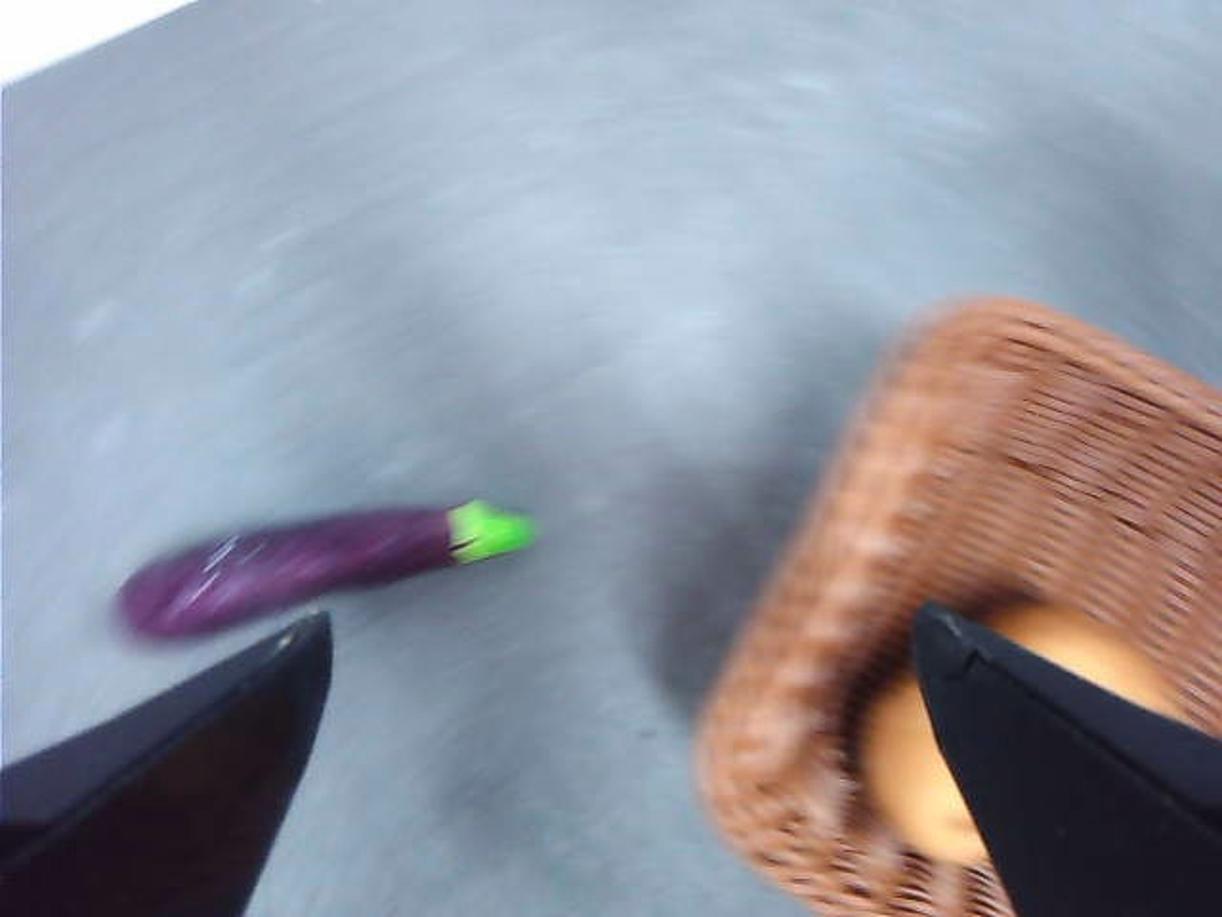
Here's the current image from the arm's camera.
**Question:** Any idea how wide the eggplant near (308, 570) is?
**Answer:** ~3.2cm

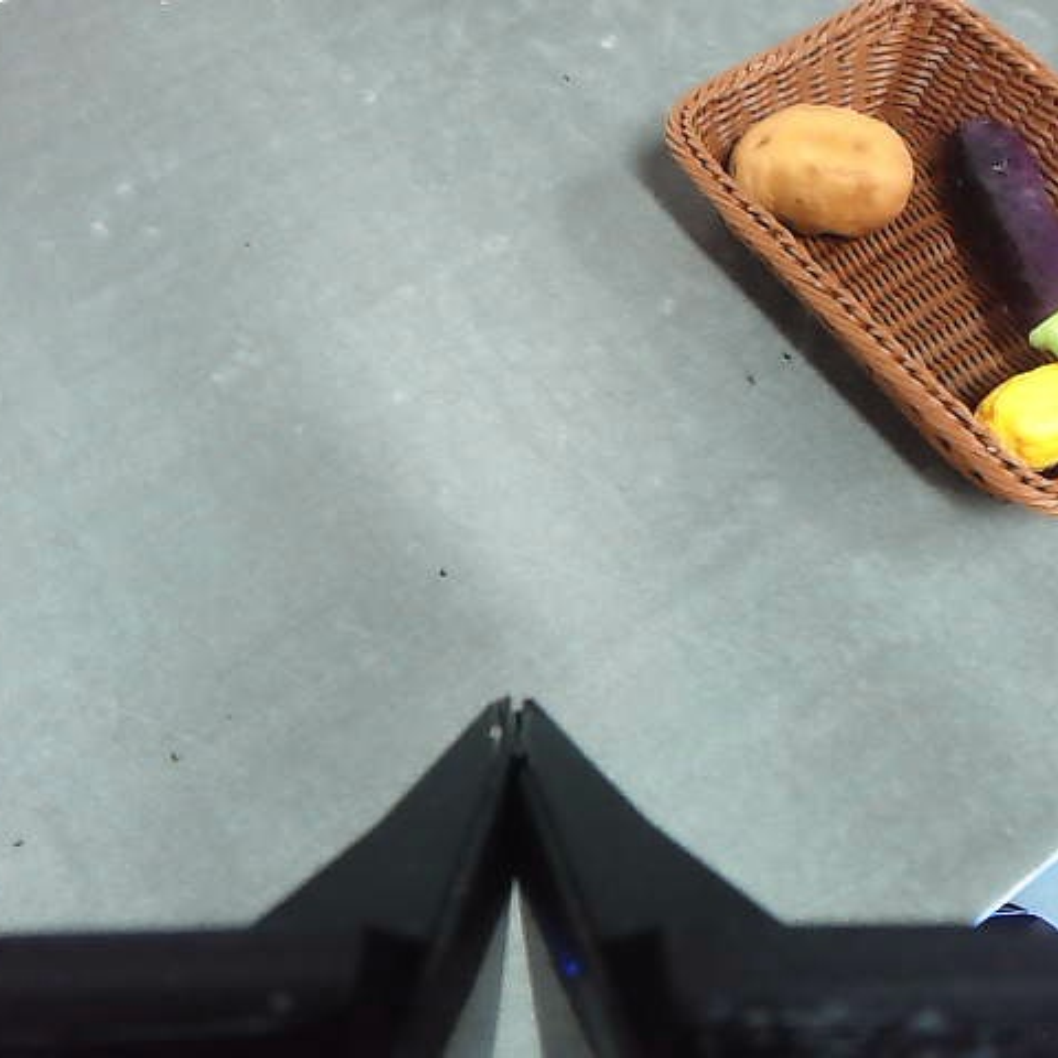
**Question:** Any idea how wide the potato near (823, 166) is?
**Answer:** ~6.5cm

